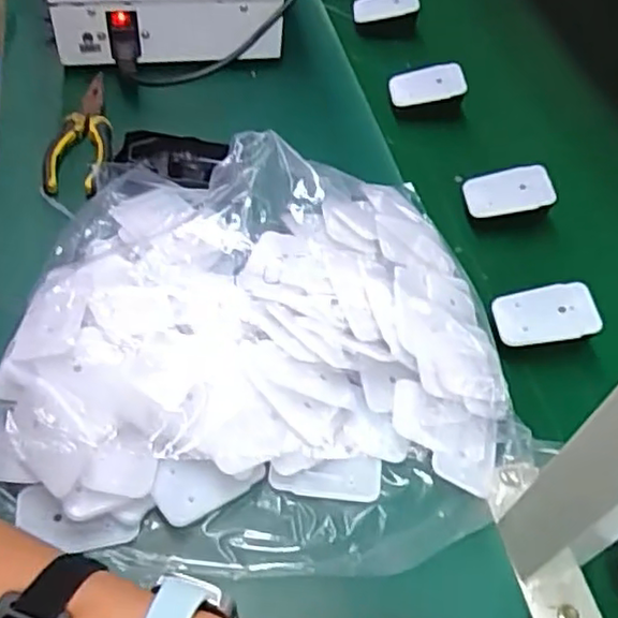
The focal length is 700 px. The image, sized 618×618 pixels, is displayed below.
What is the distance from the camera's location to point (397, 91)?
2.186 feet

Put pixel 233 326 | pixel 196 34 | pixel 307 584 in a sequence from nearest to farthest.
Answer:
1. pixel 307 584
2. pixel 233 326
3. pixel 196 34

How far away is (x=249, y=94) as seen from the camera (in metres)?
0.700

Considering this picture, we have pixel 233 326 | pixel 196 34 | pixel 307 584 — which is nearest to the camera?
pixel 307 584

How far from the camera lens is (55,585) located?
329 mm

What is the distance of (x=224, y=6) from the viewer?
0.630 m

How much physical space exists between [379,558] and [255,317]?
6.38 inches

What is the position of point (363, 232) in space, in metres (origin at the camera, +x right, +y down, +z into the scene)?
(0.041, -0.058, 0.529)

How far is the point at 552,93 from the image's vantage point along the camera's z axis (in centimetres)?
116.3

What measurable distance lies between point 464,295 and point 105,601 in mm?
318

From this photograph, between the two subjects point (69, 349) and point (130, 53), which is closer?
point (69, 349)

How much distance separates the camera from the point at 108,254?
1.582 feet

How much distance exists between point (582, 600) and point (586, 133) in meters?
0.886

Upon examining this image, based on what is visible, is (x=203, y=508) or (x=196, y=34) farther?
(x=196, y=34)

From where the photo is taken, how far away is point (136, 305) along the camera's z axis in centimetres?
44.5

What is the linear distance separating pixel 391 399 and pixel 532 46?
0.921 m

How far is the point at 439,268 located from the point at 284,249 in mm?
118

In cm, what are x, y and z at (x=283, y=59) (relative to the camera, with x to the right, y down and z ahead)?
(-2.5, -25.2, 69.1)

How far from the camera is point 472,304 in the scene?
51.7 cm

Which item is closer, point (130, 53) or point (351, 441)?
point (351, 441)

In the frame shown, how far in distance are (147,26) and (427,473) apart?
0.468 metres

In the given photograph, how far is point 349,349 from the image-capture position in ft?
1.504

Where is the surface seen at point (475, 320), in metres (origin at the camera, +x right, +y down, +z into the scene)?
(0.120, 0.008, 0.506)
